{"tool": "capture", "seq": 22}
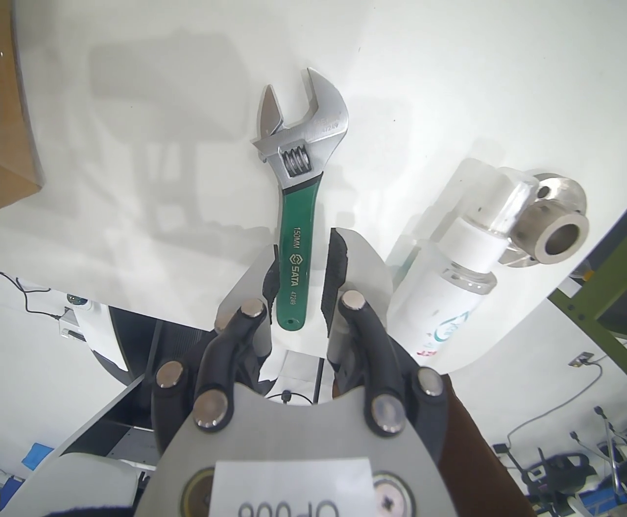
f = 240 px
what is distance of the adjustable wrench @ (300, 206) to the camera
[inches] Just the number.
4.5

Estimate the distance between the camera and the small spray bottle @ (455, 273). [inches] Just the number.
4.4

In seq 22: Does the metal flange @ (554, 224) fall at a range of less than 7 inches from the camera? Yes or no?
Yes

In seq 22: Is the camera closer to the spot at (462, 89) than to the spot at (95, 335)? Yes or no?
Yes

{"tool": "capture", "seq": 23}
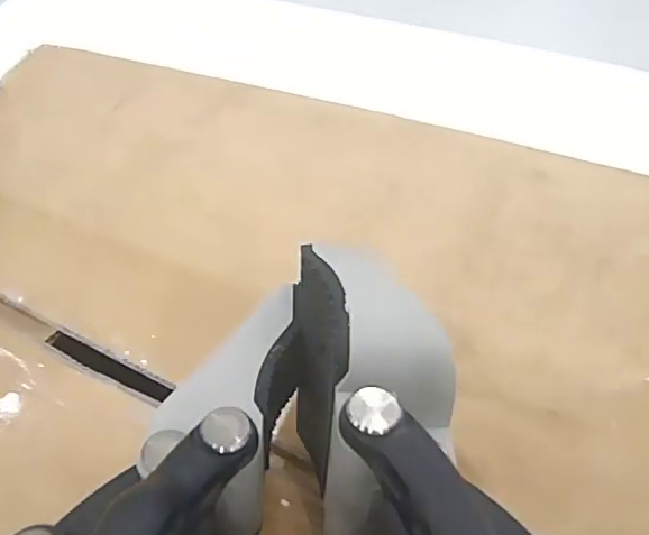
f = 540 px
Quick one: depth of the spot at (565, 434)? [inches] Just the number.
4.9

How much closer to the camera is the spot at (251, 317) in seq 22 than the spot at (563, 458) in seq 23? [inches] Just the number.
1.6

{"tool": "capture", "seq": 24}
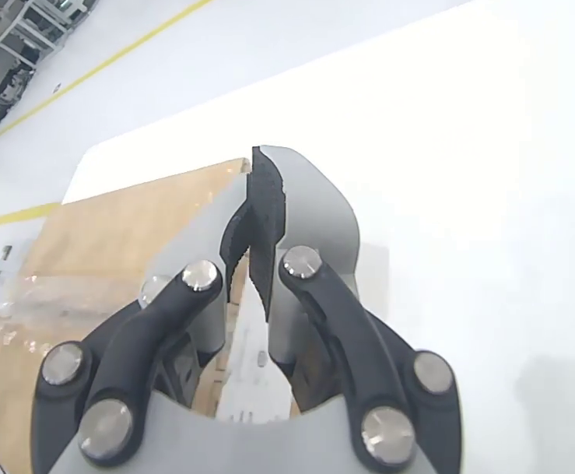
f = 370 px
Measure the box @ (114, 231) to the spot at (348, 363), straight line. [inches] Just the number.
11.7

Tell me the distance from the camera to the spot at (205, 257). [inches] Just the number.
3.7

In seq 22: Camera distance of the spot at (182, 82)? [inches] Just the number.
4.0

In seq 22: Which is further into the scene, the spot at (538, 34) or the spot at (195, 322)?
spot at (195, 322)

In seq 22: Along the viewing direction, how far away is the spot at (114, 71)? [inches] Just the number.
3.9

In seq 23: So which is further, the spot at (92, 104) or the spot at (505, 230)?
spot at (92, 104)

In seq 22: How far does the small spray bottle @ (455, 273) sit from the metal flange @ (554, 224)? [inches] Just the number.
2.1

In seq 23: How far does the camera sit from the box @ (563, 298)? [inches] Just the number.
5.6

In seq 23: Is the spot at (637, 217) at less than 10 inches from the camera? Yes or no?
Yes

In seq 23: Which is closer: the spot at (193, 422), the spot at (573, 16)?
spot at (193, 422)

